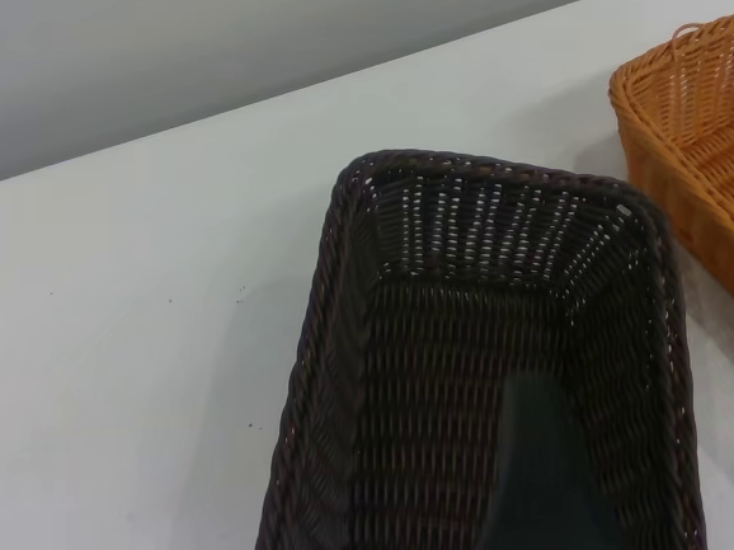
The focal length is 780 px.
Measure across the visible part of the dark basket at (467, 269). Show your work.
True size ≈ 20.7 cm
Edges: (299, 350), (686, 350)
Size in the image = 686 − 299 = 387 px
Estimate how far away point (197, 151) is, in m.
0.626
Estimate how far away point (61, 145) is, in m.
0.713
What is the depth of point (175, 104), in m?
0.734
